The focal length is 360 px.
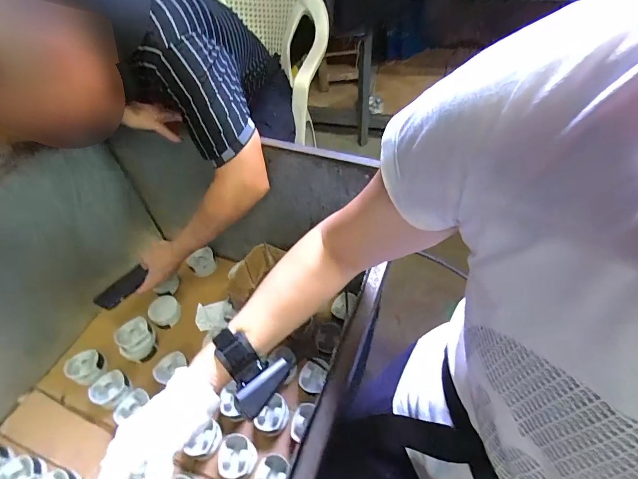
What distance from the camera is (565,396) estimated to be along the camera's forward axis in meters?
0.19

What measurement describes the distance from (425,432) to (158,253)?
637 mm

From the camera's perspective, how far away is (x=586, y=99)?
0.529ft

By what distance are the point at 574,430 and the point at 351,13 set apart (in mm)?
1633

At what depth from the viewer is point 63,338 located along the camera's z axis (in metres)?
0.91

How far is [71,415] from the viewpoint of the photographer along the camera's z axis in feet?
2.68

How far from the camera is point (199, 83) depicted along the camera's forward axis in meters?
0.62

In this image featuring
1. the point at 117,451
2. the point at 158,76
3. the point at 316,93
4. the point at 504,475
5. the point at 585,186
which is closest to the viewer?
the point at 585,186

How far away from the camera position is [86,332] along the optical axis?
3.008 feet

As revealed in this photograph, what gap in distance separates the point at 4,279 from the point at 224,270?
0.48 metres

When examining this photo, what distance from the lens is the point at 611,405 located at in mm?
175

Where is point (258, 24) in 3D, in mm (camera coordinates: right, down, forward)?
(-207, -734, 1226)

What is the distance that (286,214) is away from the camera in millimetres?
852

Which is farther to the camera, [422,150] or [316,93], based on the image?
[316,93]

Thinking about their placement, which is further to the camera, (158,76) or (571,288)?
(158,76)

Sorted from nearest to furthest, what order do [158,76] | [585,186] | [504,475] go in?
1. [585,186]
2. [504,475]
3. [158,76]

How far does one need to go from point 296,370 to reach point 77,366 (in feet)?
1.68

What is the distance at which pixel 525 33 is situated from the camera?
200mm

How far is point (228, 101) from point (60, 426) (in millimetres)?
797

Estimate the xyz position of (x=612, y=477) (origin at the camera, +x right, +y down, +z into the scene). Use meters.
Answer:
(0.151, 0.122, 0.185)

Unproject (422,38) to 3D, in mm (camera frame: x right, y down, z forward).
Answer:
(525, -1014, 1815)

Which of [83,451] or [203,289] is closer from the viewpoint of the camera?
[83,451]

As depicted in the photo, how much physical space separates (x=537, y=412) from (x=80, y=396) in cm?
98.1
